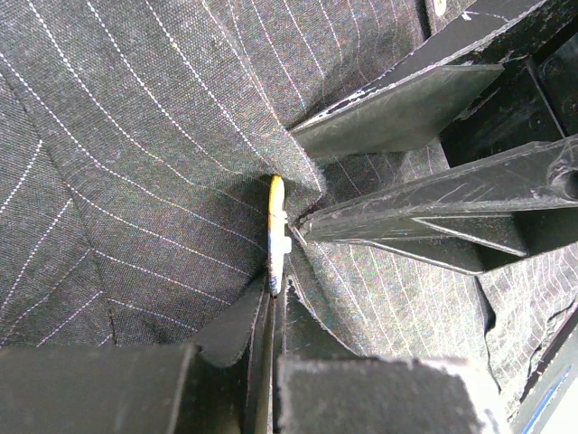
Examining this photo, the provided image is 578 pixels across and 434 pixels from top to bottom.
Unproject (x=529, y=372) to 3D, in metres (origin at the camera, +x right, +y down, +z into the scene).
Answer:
(0.021, 0.014, 0.031)

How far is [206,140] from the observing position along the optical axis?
4.01 inches

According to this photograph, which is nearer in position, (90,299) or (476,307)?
(90,299)

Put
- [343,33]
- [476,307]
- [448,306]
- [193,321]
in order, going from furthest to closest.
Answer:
[476,307] > [448,306] > [343,33] > [193,321]

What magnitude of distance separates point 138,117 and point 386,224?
83mm

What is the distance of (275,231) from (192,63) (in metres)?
0.055

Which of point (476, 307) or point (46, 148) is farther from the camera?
point (476, 307)

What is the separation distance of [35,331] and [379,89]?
13.3cm

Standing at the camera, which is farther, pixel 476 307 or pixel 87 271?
pixel 476 307

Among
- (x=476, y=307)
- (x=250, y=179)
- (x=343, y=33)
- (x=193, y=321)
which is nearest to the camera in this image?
(x=193, y=321)

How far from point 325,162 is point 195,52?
0.074m

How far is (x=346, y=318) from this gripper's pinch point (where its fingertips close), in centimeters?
5.6

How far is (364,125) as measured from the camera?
13.5 cm

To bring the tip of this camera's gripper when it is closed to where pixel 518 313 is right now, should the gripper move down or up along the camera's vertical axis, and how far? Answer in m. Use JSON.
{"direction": "down", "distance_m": 0.059}

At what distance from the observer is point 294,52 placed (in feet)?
0.428

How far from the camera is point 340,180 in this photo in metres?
0.157

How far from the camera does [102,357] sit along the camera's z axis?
3.7 centimetres

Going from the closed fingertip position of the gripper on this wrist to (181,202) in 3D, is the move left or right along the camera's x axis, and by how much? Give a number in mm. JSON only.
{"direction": "left", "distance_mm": 30}

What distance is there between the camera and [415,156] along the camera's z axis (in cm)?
18.2

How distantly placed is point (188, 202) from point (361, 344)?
74 mm

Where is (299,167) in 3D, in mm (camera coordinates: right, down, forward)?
(2, -18, 121)

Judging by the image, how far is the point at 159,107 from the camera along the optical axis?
94 millimetres

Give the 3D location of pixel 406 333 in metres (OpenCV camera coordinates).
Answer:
(0.072, 0.072, 0.224)

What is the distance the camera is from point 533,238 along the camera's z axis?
123mm

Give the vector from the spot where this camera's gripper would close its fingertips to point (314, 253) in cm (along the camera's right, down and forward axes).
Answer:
(1.7, -0.9, 1.0)

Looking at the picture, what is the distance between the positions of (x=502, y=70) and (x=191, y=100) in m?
0.109

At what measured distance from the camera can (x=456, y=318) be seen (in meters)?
0.263
